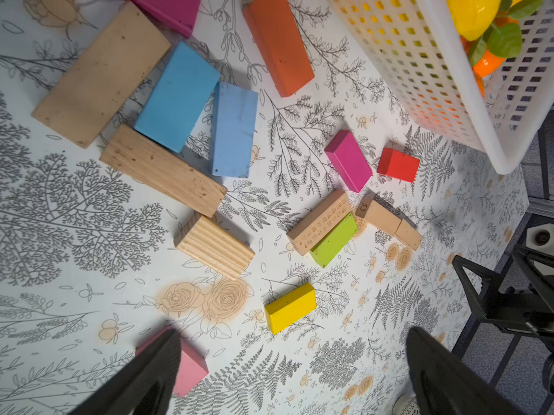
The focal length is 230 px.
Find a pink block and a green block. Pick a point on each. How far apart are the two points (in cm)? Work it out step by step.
Pink block: pixel (343, 150), depth ≈ 22.7 cm
Green block: pixel (324, 251), depth ≈ 25.3 cm
Gap across the image ≈ 9.8 cm
Depth gap = 25.3 - 22.7 = 2.6 cm
Straight-line distance = √(gap across the image² + depth gap²) = √(9.8² + 2.6²) = 10.1 cm
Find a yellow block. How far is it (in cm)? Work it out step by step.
Position in the image: (290, 307)
Opposite edges: (267, 322), (314, 295)
Size in pixels = √((314 - 267)² + (322 - 295)²) = 54 px
True size ≈ 5.9 cm
Depth = focal length × true size / size in pixels = 230 × 5.9 / 54 = 25.1 cm
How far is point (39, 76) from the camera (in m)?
0.122
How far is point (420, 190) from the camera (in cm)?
34.8
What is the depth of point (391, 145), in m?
0.285
